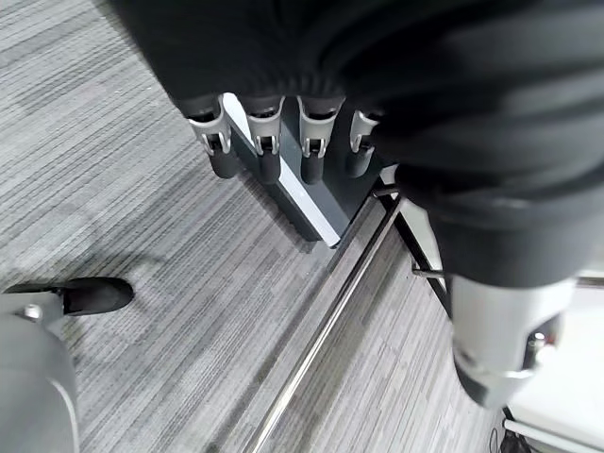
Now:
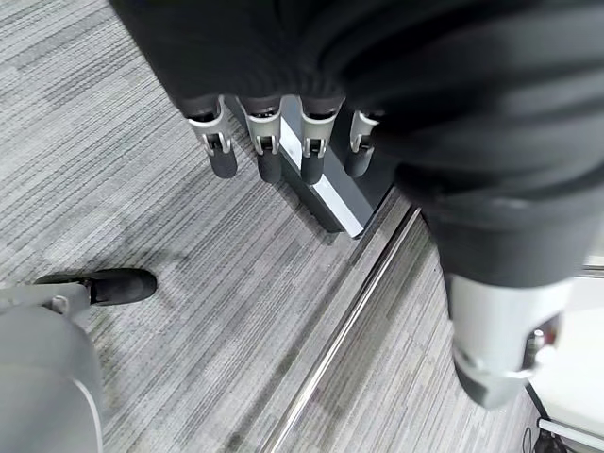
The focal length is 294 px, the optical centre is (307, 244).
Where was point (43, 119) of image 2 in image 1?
[16, 124]
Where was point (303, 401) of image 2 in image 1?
[280, 408]
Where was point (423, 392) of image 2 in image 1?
[396, 395]
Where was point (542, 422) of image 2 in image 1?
[507, 422]
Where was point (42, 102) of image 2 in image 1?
[15, 107]
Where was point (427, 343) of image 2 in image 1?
[400, 348]
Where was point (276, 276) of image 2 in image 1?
[255, 284]
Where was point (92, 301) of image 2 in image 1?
[66, 311]
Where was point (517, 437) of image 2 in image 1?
[484, 438]
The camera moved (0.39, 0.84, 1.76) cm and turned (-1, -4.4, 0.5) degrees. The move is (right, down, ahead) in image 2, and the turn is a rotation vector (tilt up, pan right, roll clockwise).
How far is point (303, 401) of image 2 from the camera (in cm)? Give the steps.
Same point in image 1: (280, 408)
Lens distortion: small
Without the rotation = (280, 408) rotated by (1, 4.4, -0.5) degrees = (304, 401)
Parallax in x = 304 - 303 = 1 px, too small to triangulate
Depth ~ 57.9 cm
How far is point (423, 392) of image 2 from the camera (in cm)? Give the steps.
Same point in image 1: (396, 395)
Lens distortion: small
Without the rotation = (396, 395) rotated by (1, 4.4, -0.5) degrees = (422, 392)
Parallax in x = 422 - 423 = -1 px, too small to triangulate
Depth ~ 109.6 cm
